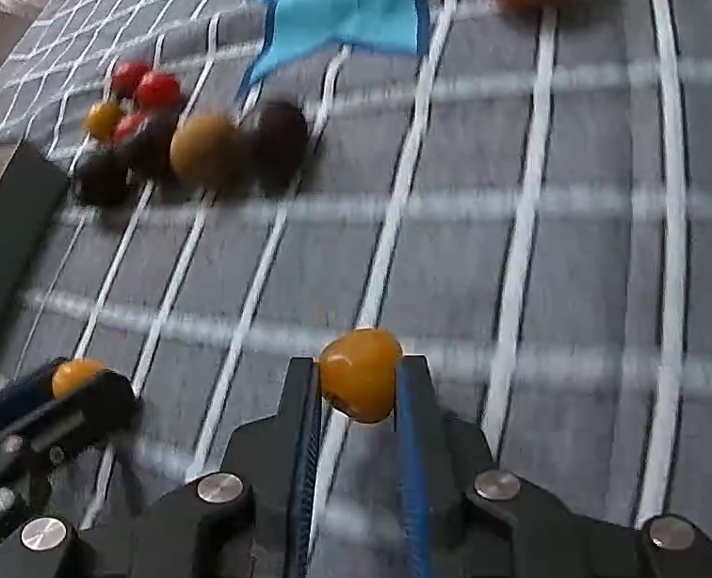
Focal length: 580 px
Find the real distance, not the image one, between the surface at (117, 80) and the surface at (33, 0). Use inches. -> They're about 58.6 inches apart.
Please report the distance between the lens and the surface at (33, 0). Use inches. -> Roughly 51.2 inches.
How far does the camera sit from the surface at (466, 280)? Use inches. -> Somewhere near 5.7 inches.
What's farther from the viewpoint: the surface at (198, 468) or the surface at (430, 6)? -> That's the surface at (430, 6).
